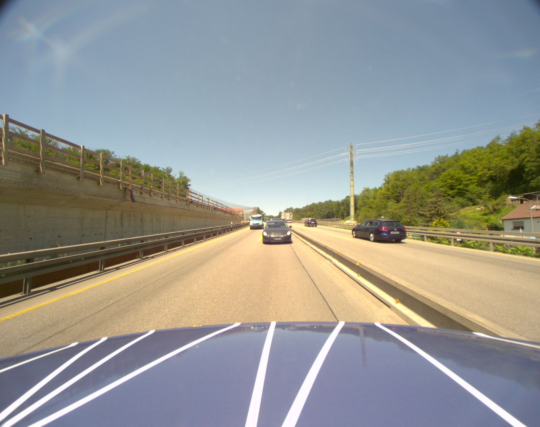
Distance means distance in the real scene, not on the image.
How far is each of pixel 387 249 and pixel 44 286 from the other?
13.3 m

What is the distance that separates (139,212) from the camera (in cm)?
1549

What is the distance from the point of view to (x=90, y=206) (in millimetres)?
10921

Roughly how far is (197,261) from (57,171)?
282 inches

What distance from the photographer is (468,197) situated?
217ft

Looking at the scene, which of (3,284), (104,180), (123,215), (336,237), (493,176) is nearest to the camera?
(3,284)

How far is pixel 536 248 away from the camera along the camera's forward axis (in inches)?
287

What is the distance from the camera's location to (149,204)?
1523 cm

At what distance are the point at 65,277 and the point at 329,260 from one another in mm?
8480

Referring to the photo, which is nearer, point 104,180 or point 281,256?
point 281,256

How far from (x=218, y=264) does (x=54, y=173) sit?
26.3 ft

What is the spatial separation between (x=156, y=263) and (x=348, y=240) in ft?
38.8

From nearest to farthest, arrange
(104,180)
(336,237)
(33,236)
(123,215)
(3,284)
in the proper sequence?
(3,284)
(33,236)
(104,180)
(123,215)
(336,237)

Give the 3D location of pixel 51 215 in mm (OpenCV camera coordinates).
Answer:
(-10019, 126, 9455)

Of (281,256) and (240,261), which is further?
(281,256)

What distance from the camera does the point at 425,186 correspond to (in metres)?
75.1

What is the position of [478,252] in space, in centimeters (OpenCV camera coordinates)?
(993, 187, 935)

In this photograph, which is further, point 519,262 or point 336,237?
point 336,237

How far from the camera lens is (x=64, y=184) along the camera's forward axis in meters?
9.07

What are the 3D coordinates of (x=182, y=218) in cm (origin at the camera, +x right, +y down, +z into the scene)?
(-998, 68, 2337)

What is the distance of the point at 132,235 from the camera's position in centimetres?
1487

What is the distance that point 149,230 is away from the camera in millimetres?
17024

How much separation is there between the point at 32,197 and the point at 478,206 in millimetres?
89557
